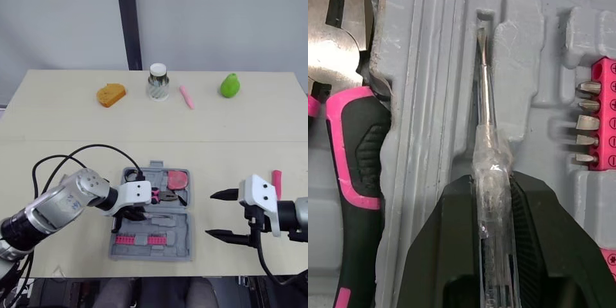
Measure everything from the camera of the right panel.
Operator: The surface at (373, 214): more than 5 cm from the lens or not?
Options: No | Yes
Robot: Yes
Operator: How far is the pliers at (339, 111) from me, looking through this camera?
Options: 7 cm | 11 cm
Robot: 11 cm
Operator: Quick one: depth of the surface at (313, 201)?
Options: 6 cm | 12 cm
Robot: 12 cm
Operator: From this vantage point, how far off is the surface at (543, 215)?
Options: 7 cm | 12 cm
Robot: 7 cm
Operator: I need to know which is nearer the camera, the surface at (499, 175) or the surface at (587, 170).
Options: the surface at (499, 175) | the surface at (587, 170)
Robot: the surface at (499, 175)
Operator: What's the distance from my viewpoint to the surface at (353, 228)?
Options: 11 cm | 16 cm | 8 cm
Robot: 11 cm
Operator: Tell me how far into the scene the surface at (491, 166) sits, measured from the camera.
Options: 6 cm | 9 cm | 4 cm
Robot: 9 cm
